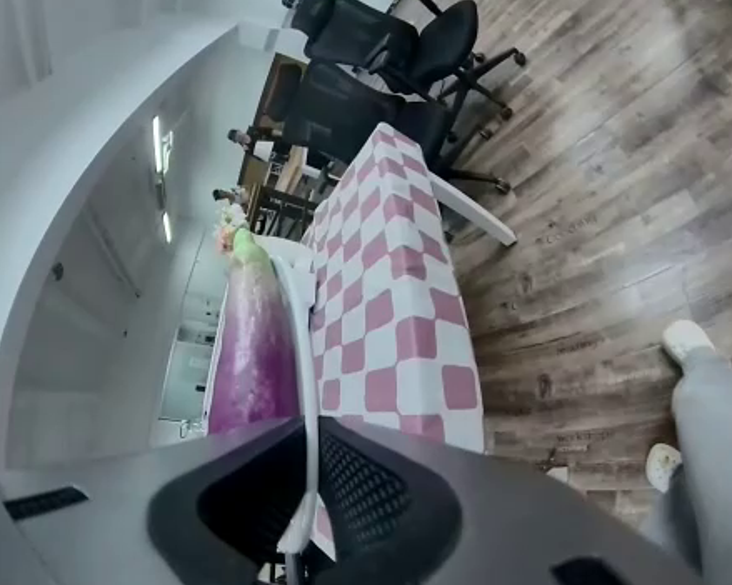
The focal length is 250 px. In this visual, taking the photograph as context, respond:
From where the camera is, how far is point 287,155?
7.764ft

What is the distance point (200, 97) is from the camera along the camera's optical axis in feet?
10.94

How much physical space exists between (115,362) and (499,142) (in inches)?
260.73

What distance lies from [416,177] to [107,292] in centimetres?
523.4

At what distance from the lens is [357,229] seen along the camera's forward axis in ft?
2.03

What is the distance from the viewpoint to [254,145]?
2.24 metres

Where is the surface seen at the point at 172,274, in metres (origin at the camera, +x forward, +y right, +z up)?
(4.626, -4.305, 0.441)

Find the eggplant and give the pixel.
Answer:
(252, 349)

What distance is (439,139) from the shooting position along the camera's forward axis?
3.134 feet

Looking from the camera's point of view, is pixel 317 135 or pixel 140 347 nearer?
pixel 317 135

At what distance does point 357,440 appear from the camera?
0.275 ft

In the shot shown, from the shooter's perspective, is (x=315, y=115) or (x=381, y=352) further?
(x=315, y=115)

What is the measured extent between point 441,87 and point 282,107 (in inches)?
47.92

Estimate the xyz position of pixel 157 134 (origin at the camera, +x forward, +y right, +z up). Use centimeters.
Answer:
(289.2, -331.7, 271.3)

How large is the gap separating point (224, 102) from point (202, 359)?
5.34m

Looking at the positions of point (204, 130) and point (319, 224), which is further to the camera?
point (204, 130)

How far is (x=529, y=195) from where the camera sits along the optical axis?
1.02 metres

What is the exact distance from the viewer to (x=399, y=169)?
1.943ft
